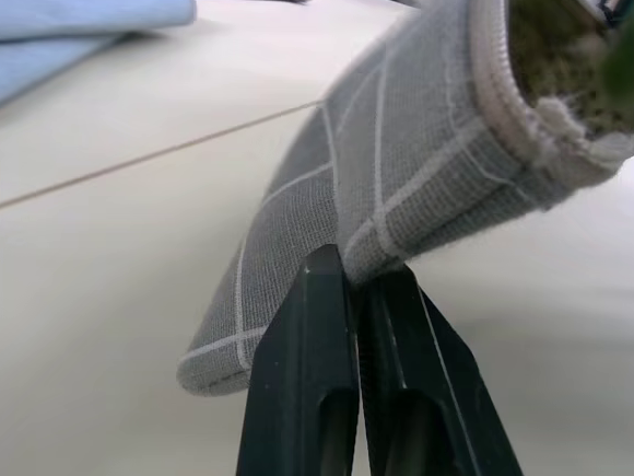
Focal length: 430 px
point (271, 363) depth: 6.3 cm
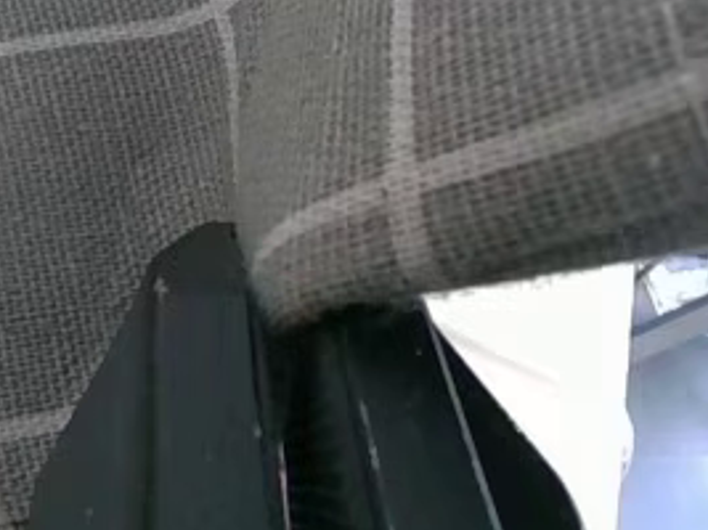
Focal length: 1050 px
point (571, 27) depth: 6.6 cm
